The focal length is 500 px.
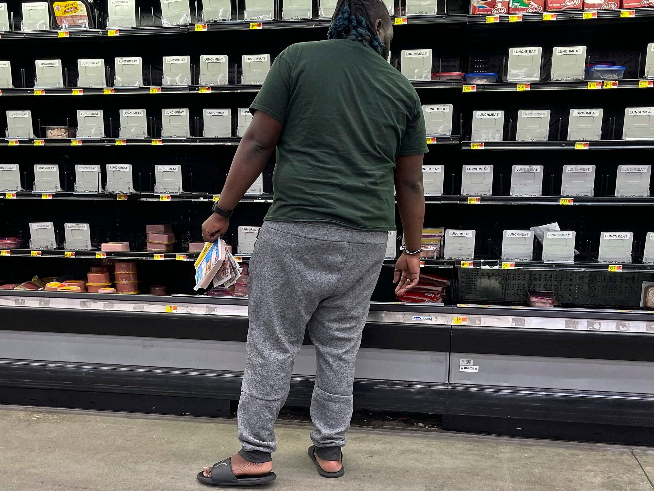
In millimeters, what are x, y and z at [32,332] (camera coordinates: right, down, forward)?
(-1654, 491, 2889)

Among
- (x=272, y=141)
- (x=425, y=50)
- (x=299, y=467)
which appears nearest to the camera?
(x=272, y=141)

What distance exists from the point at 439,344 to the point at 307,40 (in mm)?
1935

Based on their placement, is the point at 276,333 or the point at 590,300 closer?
the point at 276,333

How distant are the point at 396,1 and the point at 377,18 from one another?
1.41 metres

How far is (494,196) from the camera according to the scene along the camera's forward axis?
2.53 m

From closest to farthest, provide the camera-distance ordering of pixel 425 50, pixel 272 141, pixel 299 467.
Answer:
pixel 272 141
pixel 299 467
pixel 425 50

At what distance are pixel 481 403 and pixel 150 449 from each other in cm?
156

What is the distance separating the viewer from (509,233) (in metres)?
2.60

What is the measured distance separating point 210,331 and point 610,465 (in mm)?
1998

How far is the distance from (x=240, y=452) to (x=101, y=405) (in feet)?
3.88

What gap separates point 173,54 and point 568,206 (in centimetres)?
262

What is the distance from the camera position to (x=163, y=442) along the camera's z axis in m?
2.35

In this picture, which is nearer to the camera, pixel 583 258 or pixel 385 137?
pixel 385 137

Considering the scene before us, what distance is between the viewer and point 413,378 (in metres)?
2.56

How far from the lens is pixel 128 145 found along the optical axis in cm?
303

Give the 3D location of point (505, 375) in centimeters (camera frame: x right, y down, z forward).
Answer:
(90, 66, 248)

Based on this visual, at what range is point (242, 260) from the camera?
2967 mm

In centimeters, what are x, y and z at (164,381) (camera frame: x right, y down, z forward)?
(-85, 72, 267)

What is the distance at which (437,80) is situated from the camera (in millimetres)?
2533

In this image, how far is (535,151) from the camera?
284cm

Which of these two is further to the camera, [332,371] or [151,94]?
[151,94]

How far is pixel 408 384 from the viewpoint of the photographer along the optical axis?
8.28 feet
